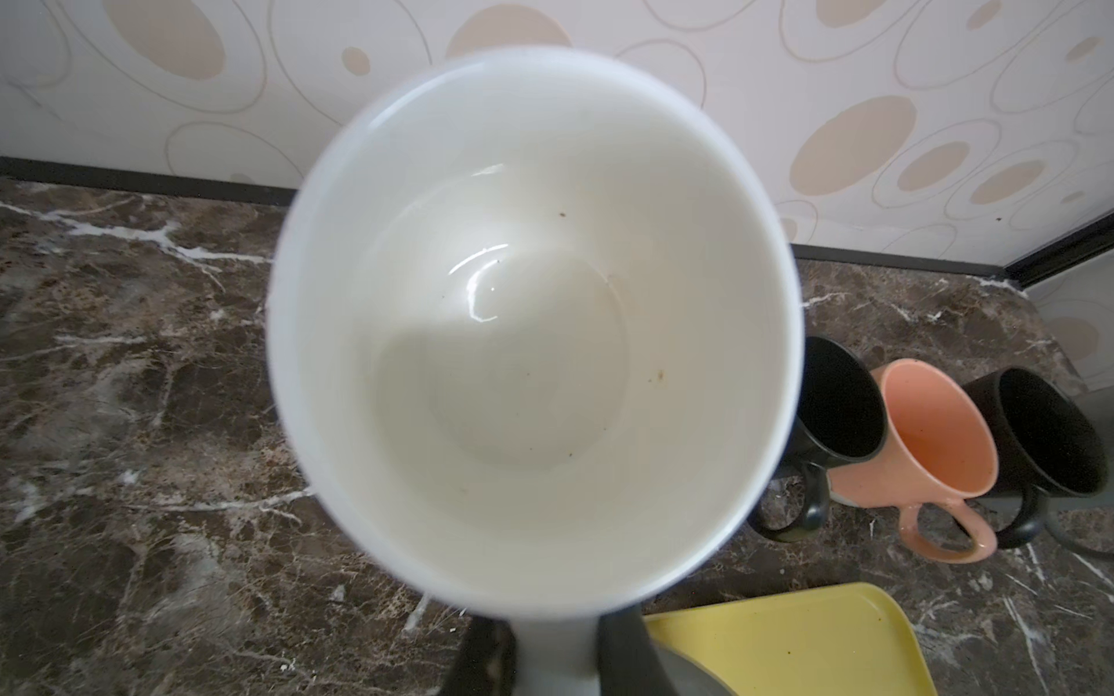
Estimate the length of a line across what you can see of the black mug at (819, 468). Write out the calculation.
Physical size ≈ 12.5 cm
Edges: (796, 540), (856, 356)
Size in pixels = √((856 − 796)² + (540 − 356)²) = 194 px
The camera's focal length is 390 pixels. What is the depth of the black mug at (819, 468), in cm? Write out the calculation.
Depth = focal length × physical size ÷ size in pixels = 390 × 12.5 ÷ 194 = 25.1 cm
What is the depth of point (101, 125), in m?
0.293
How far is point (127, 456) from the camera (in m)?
0.232
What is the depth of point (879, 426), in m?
0.252
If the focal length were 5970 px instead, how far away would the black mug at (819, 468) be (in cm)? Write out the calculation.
Depth = focal length × physical size ÷ size in pixels = 5970 × 12.5 ÷ 194 = 384.7 cm
